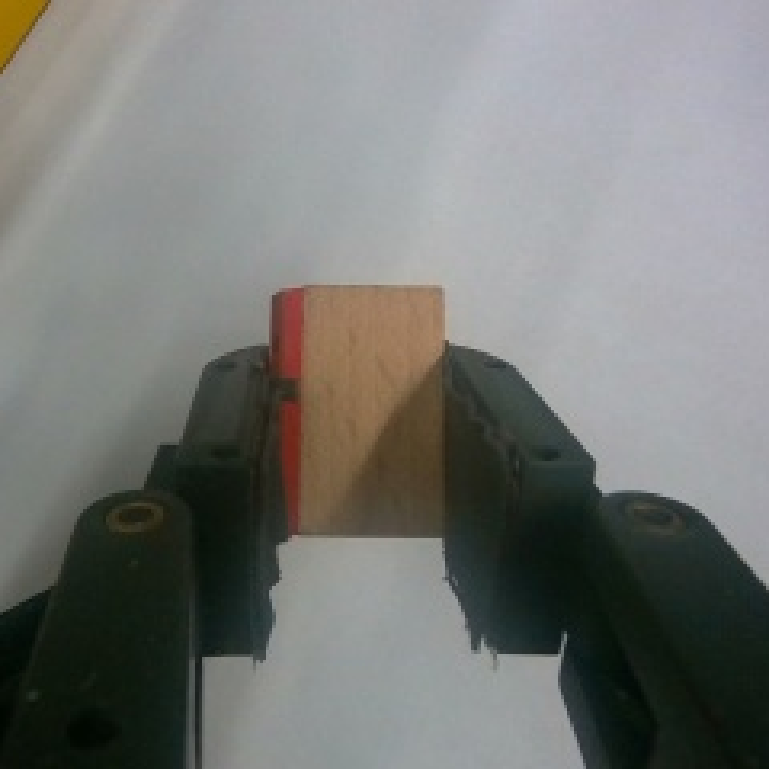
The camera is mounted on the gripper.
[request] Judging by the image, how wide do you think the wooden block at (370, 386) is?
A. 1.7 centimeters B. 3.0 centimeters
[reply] A
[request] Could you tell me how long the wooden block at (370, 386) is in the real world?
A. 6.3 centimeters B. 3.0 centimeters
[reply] B
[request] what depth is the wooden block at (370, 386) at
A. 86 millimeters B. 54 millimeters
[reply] A
